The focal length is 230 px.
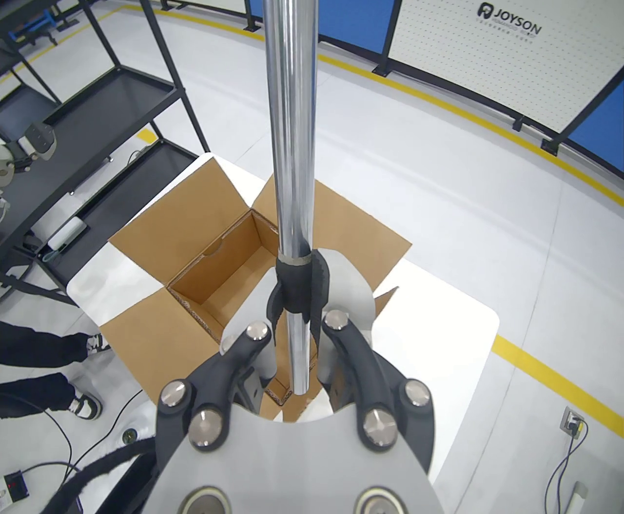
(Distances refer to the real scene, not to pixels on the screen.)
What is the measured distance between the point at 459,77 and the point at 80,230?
8.436ft

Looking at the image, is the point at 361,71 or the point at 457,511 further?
the point at 361,71

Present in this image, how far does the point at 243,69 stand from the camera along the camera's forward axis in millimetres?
2040

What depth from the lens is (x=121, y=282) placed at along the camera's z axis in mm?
612

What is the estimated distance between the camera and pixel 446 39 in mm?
1521

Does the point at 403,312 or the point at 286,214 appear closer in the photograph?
the point at 286,214

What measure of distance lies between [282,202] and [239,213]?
16.43 inches

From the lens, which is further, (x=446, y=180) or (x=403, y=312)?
(x=446, y=180)

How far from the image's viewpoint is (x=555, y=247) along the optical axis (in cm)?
133.8

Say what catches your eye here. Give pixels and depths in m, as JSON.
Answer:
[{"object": "shiny metal rod", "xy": [290, 122], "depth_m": 0.080}]

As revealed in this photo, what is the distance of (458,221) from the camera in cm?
141.2

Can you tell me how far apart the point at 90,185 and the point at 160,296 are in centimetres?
173.0

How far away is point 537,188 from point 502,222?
46.4 centimetres

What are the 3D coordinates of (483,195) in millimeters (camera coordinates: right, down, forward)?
(1171, -413, 1489)

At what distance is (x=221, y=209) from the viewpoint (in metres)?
0.46

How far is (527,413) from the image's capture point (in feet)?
3.30

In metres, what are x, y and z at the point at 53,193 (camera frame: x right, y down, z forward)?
(-0.680, -0.176, 0.591)

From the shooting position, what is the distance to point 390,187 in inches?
59.72
